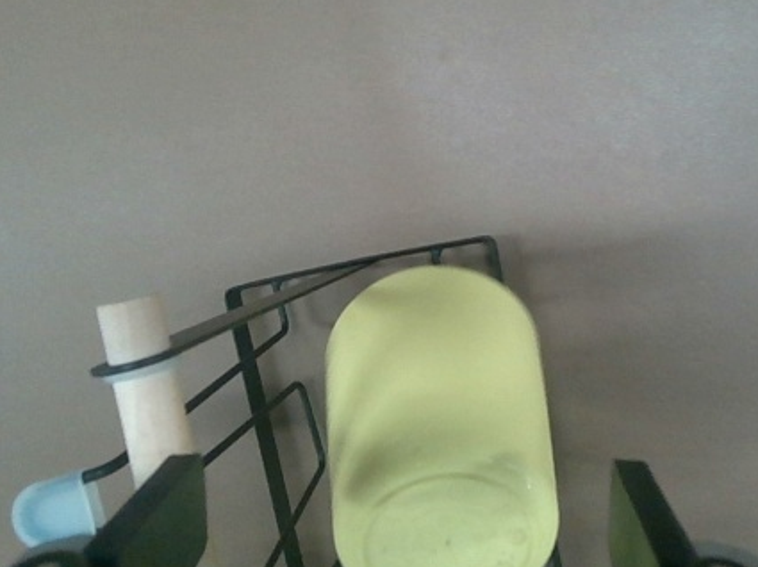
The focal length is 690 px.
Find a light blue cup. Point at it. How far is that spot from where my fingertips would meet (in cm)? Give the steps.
Where the fingertips would meet: pixel (413, 475), depth ~ 16.4 cm
Light blue cup: pixel (59, 507), depth ~ 18.4 cm
Ahead = object depth - fingertip depth = 18.4 - 16.4 = 2.0 cm
Right of the fingertips ~ -9.7 cm
Down from the fingertips ~ 1.7 cm
Distance = sqrt(ahead**2 + right**2 + down**2) = sqrt(2.0**2 + (-9.7)**2 + 1.7**2) = 10.0 cm
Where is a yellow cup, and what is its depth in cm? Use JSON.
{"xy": [441, 457], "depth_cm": 16.7}
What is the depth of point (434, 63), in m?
0.315
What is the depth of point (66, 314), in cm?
35.7
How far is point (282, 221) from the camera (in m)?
0.334
